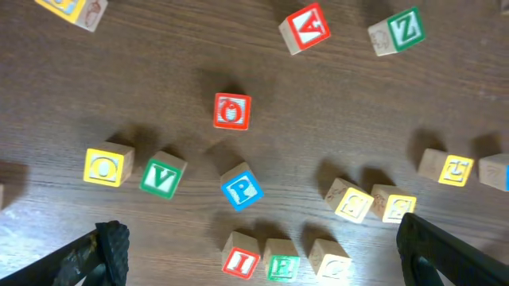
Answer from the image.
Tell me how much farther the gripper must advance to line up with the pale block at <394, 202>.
14 cm

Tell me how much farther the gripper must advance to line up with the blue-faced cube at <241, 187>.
13 cm

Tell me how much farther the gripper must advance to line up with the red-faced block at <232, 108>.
14 cm

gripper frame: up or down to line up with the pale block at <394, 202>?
down

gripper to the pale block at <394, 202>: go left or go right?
right

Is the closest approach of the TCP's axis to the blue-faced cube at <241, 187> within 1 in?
no

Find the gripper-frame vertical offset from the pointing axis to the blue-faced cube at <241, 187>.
down: 7 cm

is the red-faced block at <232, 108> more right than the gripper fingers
no

